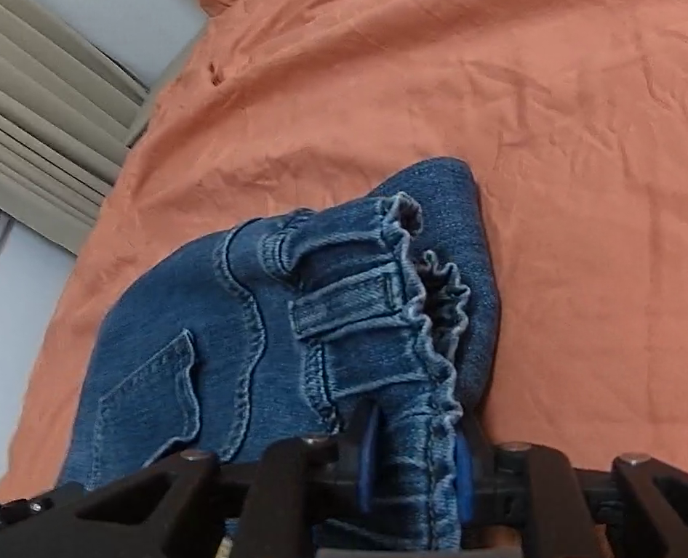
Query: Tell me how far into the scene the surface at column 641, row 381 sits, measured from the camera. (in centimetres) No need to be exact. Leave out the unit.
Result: 12
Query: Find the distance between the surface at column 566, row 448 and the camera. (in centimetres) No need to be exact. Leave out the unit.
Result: 12
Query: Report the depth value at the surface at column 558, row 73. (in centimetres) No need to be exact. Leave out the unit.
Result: 19
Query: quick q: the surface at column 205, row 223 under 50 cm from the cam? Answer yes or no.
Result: Yes.
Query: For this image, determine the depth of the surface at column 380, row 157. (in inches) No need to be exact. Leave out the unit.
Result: 10
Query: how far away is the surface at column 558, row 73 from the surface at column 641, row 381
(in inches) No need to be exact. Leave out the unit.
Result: 5
